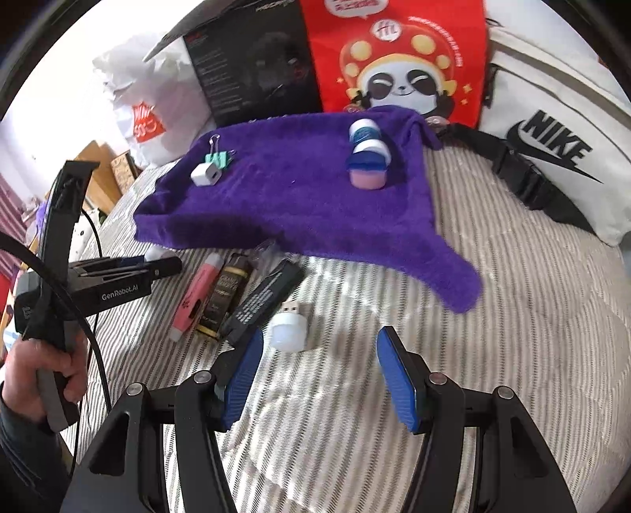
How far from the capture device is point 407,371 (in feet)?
0.26

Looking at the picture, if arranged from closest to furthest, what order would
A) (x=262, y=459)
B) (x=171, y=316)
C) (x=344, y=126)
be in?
(x=262, y=459) → (x=171, y=316) → (x=344, y=126)

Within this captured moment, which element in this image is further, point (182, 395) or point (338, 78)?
point (338, 78)

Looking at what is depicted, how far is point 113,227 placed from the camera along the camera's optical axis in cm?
32.2

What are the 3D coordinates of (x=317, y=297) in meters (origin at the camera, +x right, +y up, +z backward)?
(-0.002, -0.022, -0.180)

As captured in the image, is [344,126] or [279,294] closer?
[279,294]

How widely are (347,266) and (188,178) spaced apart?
0.915 feet

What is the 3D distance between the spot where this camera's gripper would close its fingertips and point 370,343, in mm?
43

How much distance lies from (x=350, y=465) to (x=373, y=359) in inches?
2.84

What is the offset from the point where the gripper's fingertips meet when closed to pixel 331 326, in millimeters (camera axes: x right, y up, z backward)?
(6, -4, -36)

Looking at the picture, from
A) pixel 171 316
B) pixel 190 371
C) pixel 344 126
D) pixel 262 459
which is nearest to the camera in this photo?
pixel 262 459

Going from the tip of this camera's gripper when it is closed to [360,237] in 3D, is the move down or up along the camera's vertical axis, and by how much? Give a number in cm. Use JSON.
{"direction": "up", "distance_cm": 5.8}

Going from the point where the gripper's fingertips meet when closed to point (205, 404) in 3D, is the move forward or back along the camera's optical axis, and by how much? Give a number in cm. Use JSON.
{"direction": "back", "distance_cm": 6.6}

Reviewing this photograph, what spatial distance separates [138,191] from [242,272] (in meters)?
0.38

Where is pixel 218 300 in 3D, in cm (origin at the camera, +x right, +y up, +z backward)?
(-8.3, -2.6, -18.3)

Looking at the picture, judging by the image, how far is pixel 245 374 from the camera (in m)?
0.09

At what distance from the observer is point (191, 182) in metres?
0.31

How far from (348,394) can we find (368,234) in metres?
0.11

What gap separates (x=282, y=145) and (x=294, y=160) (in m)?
0.05

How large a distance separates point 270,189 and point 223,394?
23.0 centimetres

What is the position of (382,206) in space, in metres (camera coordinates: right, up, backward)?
(0.057, 0.057, -0.213)

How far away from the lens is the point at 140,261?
0.20m

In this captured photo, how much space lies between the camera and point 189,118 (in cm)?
33.4

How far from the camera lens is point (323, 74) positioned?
0.26 m

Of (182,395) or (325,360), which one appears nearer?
(182,395)

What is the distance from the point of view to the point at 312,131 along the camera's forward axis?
29.8 cm

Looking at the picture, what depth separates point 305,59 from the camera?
24.7 centimetres
